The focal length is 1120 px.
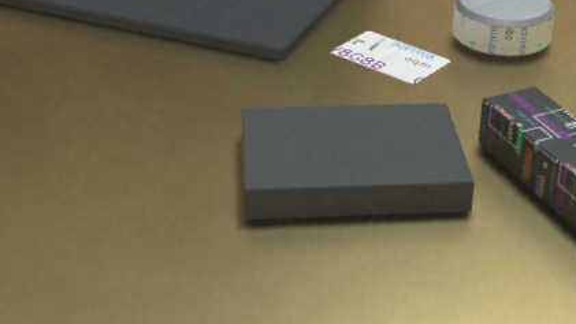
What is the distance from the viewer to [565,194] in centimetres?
71.9

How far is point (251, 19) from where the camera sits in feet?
3.135

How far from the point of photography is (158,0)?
0.987 meters

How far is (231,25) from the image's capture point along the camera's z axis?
37.26 inches

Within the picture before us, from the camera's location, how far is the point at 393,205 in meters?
0.729

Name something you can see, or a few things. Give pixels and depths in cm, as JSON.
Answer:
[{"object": "card", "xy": [390, 58], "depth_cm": 92.1}, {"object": "can", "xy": [502, 19], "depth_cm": 90.5}]

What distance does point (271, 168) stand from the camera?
2.417ft
